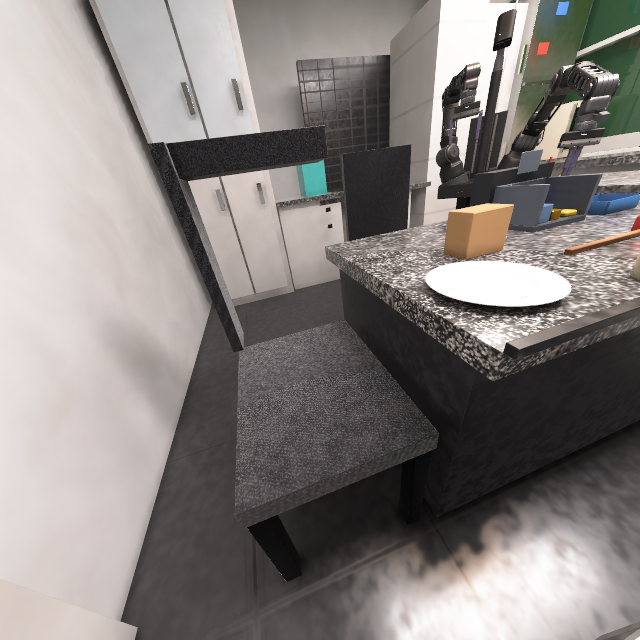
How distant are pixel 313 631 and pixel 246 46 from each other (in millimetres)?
4454

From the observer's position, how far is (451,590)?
653 millimetres

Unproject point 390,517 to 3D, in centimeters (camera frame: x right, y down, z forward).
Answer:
(24.7, 69.2, 81.0)

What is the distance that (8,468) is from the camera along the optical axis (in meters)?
0.532

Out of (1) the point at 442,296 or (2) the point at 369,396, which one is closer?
(1) the point at 442,296

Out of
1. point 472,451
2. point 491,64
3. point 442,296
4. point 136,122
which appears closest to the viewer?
point 442,296

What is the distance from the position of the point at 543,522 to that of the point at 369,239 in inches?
46.82

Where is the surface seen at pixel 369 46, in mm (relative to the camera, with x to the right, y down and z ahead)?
(619, -3421, 2891)

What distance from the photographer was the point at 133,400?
3.268 ft

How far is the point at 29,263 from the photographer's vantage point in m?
0.709

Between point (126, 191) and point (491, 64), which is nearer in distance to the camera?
point (126, 191)

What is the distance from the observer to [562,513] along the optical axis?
758mm

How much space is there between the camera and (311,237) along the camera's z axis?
2.537 meters

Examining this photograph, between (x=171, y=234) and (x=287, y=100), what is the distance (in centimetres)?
236.8

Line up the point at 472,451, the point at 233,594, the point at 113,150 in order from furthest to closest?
the point at 113,150, the point at 233,594, the point at 472,451

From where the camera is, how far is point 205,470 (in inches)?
41.10

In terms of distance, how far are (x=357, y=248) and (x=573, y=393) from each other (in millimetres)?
814

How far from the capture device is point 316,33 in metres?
2.706

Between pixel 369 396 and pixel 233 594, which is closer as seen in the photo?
pixel 369 396

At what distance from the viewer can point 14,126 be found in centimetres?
78.6

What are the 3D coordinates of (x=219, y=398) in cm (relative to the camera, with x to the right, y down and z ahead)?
(-61.4, 48.0, 141.2)

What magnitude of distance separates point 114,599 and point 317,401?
2.809 feet

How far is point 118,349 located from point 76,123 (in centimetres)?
113.6
